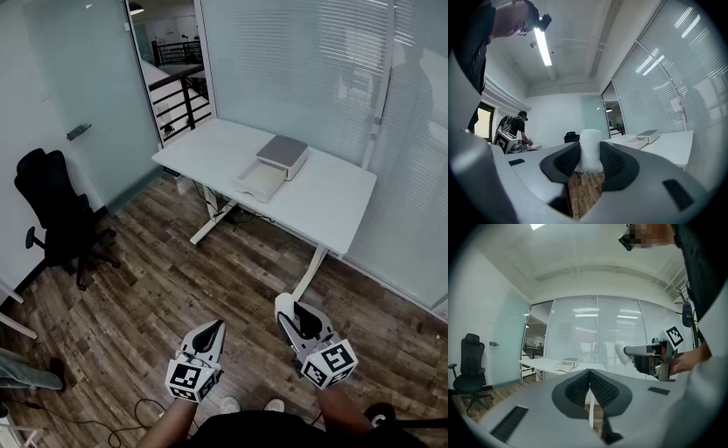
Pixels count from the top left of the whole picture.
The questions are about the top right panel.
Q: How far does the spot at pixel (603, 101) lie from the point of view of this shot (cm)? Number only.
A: 242.6
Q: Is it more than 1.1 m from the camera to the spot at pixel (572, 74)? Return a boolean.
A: True
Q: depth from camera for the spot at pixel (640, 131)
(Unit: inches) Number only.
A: 37.5
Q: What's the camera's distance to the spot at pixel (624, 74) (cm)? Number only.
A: 121.2
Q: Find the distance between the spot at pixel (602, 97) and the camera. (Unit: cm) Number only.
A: 247.0
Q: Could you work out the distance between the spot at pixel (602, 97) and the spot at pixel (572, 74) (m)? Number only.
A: 1.594
